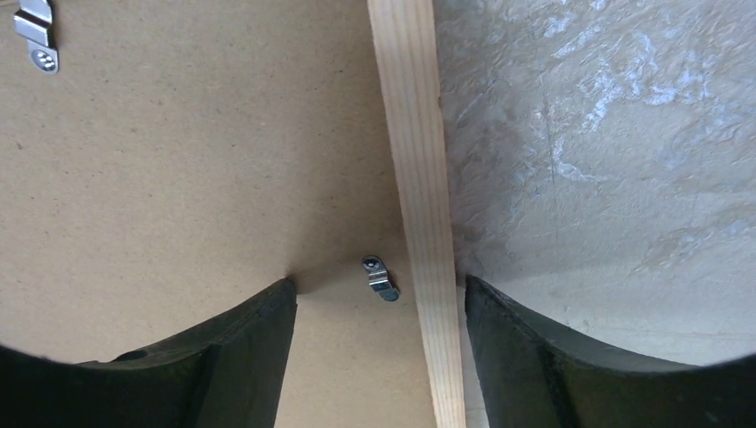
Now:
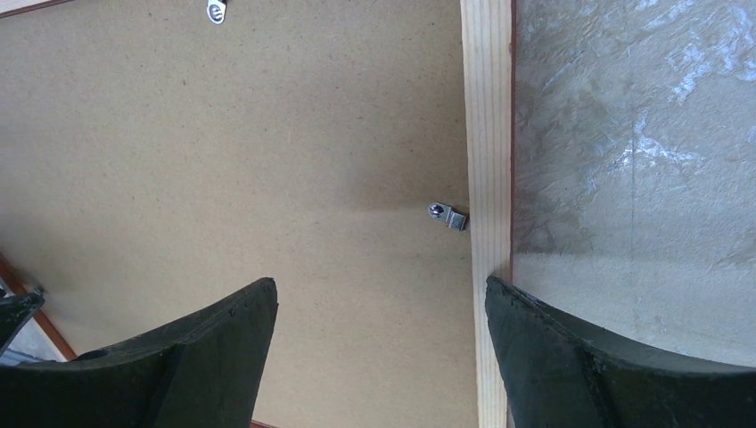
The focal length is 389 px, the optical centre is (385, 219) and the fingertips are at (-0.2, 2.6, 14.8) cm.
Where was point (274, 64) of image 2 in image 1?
[144, 122]
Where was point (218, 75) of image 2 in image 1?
[69, 136]
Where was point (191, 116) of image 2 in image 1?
[41, 185]
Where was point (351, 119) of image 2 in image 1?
[257, 179]
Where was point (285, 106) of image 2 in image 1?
[171, 168]
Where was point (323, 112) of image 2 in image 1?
[220, 173]
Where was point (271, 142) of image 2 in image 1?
[161, 208]
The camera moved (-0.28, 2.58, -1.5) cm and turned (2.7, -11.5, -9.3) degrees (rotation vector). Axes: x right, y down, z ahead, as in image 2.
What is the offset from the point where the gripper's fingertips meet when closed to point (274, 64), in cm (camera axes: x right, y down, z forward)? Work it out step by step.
Same point in image 1: (144, 122)
Lens distortion: small
With the camera's turn undone = (144, 122) rotated by (-2.7, 11.5, 9.3) degrees = (258, 121)
Shift in y = 121 - 64 = 57 px
Pixels from centre = 121 - 219 = -98 px
Depth = (focal length × move down - pixels from centre × move ahead) / shift = (389 × 2.58 - (-98) × (-1.5)) / 57 = (1003.62 - 147) / 57 = 856.62 / 57 = 15.0 cm
Right of the camera = (x - centre x) × depth / focal length = (274 - 385) × 15.0 / 389 = -4.3 cm
Down from the camera = (y - centre y) × depth / focal length = (64 - 219) × 15.0 / 389 = -6.0 cm
Offset = (right, down, depth) - fingertips = (-4.3, -6.0, 15.0) - (-0.2, 2.6, 14.8) = (-4.1, -8.6, 0.2) cm
Is that point where the fingertips would close? no
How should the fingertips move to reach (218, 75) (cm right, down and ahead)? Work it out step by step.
Same point in image 1: (69, 136)
Lens distortion: small
With the camera's turn undone = (69, 136) rotated by (-2.7, 11.5, 9.3) degrees = (197, 126)
Shift in y = 126 - 75 = 51 px
Pixels from centre = 126 - 219 = -93 px
Depth = (focal length × move down - pixels from centre × move ahead) / shift = (389 × 2.58 - (-93) × (-1.5)) / 51 = (1003.62 - 139.5) / 51 = 864.12 / 51 = 16.9 cm
Right of the camera = (x - centre x) × depth / focal length = (218 - 385) × 16.9 / 389 = -7.3 cm
Down from the camera = (y - centre y) × depth / focal length = (75 - 219) × 16.9 / 389 = -6.3 cm
Offset = (right, down, depth) - fingertips = (-7.3, -6.3, 16.9) - (-0.2, 2.6, 14.8) = (-7.1, -8.9, 2.1) cm
Is that point where the fingertips would close? no
